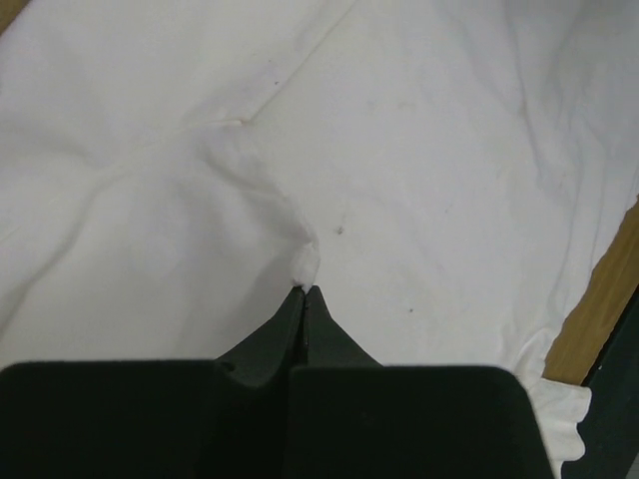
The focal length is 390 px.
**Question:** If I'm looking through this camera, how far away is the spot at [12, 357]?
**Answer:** ~16.5 centimetres

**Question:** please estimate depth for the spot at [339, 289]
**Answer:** ~22.9 centimetres

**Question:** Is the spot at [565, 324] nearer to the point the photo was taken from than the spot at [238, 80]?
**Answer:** no

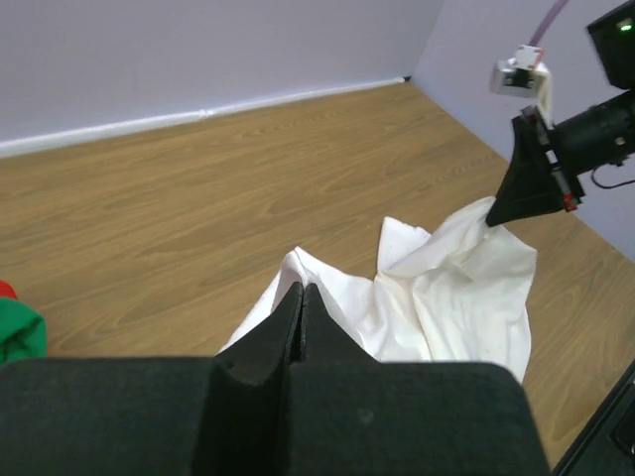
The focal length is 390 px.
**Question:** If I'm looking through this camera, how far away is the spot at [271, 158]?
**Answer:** ~65.2 centimetres

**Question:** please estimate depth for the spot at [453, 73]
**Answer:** ~90.3 centimetres

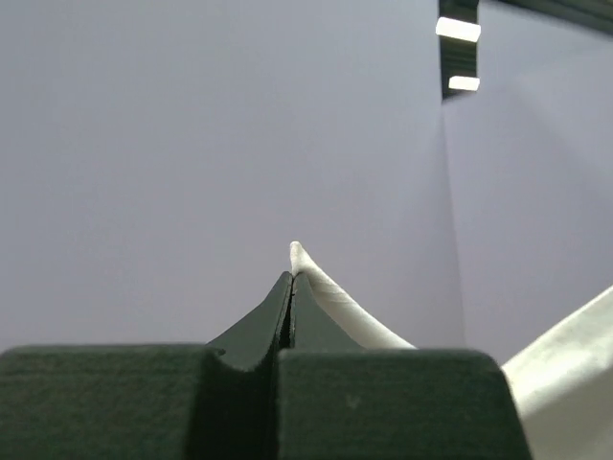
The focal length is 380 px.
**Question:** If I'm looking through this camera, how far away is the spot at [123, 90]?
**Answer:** ~64.2 centimetres

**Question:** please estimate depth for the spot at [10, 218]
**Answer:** ~56.9 centimetres

